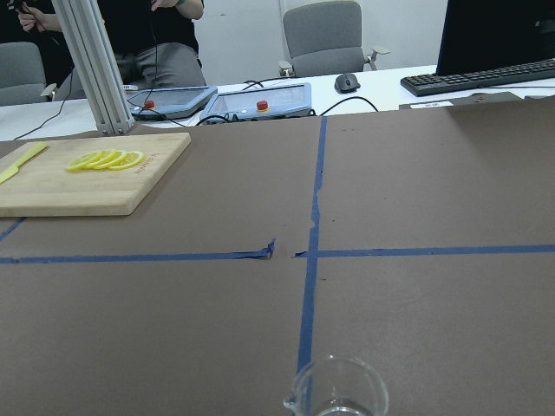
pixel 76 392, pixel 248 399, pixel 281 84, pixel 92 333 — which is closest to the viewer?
pixel 248 399

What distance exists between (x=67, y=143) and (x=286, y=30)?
1.77 m

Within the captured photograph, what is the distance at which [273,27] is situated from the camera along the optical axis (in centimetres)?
244.4

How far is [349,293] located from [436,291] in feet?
0.24

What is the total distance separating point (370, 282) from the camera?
36.1 centimetres

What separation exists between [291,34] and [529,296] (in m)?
2.16

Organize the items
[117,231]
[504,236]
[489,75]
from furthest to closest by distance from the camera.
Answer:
[489,75], [117,231], [504,236]

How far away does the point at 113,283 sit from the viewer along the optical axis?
403 mm

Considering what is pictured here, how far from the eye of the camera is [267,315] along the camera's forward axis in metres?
0.34

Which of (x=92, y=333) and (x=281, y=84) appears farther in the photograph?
(x=281, y=84)

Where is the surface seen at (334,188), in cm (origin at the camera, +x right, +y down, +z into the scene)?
(7.1, -2.3, 51.0)

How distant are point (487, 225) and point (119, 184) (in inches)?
18.11

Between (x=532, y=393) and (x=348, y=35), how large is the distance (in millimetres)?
2282

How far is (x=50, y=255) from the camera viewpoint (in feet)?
1.51

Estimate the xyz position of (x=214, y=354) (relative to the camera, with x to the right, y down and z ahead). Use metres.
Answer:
(-0.050, 0.116, 0.315)

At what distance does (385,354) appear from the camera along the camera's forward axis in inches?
11.63

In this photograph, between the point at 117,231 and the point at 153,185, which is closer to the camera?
the point at 117,231

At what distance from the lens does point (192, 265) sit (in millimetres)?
411

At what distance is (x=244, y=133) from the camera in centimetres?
70.9

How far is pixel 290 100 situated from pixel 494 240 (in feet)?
2.57

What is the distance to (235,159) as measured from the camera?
0.62 m

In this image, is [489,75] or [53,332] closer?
[53,332]

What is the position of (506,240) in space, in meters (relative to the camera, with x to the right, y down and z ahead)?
(0.220, 0.033, 0.385)
